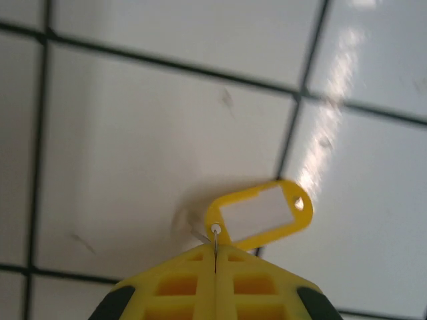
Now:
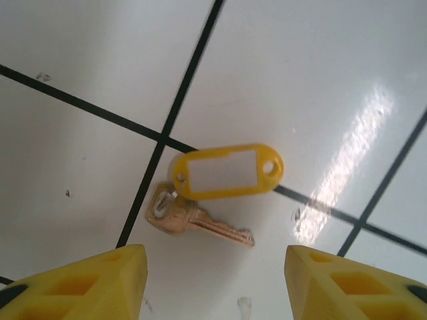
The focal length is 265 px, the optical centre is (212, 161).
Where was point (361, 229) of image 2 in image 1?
[305, 102]
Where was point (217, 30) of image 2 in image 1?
out of view
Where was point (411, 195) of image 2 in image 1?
[350, 49]
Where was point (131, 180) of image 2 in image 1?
[24, 97]
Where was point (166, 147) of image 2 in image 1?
[53, 46]
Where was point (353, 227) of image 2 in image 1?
[294, 101]
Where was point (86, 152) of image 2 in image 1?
out of view
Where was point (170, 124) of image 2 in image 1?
[49, 16]
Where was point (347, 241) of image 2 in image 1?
[293, 120]
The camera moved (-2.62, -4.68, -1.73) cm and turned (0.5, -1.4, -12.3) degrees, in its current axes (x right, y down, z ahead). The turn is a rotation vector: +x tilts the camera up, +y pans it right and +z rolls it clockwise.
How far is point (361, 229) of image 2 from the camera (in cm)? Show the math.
Match in image 1: (305, 102)
Lens distortion: small
Without the rotation = (305, 102) rotated by (-0.5, 1.4, 12.3) degrees = (322, 126)
Parallax in y = 126 - 229 = -103 px
Pixels from centre = 126 - 161 = -35 px
Depth = (focal length × move down - pixels from centre × move ahead) / parallax = (265 × (-4.68) - (-35) × (-1.73)) / (-103) = (-1240.2 - 60.55) / (-103) = -1300.75 / (-103) = 12.6 cm
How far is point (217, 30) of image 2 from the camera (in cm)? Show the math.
Match in image 1: out of view, so can't triangulate
Estimated depth ≈ 10.5 cm
